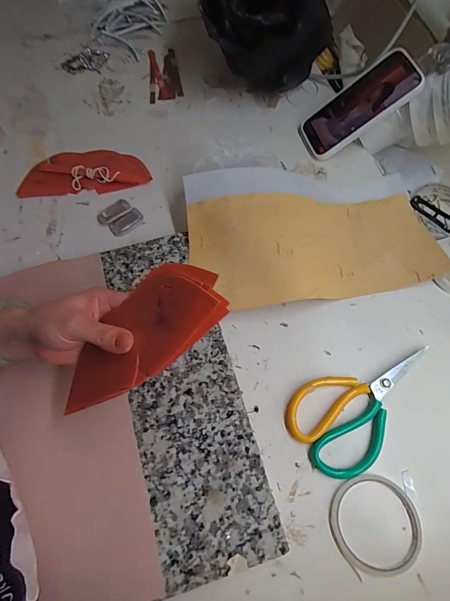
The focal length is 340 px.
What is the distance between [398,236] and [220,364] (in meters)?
0.32

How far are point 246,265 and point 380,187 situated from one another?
0.928 ft

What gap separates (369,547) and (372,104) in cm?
56.5

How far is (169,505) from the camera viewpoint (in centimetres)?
33.3

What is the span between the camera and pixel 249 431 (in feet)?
1.18

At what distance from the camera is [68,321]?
0.29 m

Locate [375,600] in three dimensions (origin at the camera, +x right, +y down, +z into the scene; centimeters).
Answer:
(14.5, 28.7, 32.2)

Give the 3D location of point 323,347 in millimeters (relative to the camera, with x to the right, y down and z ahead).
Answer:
(124, 59, 422)

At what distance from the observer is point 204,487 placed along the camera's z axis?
339 mm

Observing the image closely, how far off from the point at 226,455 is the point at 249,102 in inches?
22.68

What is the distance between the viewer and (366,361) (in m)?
0.41

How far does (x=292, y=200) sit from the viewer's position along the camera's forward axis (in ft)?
1.49

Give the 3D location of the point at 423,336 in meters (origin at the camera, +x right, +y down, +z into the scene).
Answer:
(0.251, 0.045, 0.424)

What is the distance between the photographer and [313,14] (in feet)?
1.52

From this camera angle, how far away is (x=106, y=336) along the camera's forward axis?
0.937ft

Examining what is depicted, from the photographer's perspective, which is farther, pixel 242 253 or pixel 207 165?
pixel 207 165

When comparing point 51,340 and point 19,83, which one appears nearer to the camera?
point 51,340

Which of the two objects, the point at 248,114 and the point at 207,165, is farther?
the point at 248,114

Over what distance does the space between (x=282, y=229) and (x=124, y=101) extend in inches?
15.64

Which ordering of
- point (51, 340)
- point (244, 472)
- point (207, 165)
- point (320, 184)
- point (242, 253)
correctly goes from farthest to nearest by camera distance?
point (320, 184), point (207, 165), point (242, 253), point (244, 472), point (51, 340)

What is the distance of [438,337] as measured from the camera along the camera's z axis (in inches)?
16.59

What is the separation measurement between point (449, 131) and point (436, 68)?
84mm

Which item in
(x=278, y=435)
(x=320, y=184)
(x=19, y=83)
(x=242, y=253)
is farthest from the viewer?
(x=19, y=83)
